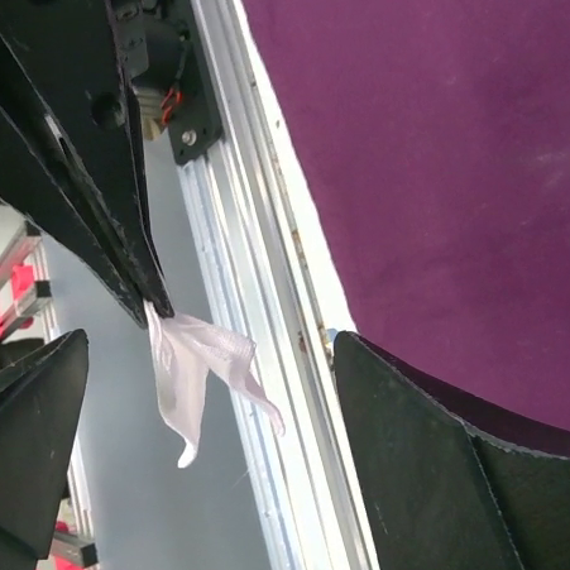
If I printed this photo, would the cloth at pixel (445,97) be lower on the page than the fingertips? no
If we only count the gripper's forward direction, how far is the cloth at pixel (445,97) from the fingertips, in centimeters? approx. 17.7 centimetres
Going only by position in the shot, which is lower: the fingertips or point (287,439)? point (287,439)
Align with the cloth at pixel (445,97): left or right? right
